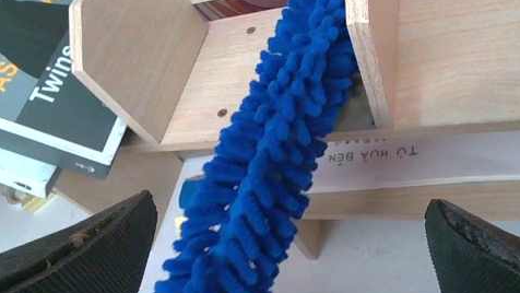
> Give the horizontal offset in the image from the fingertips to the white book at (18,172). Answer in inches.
8.3 to the left
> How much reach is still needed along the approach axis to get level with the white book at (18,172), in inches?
4.5
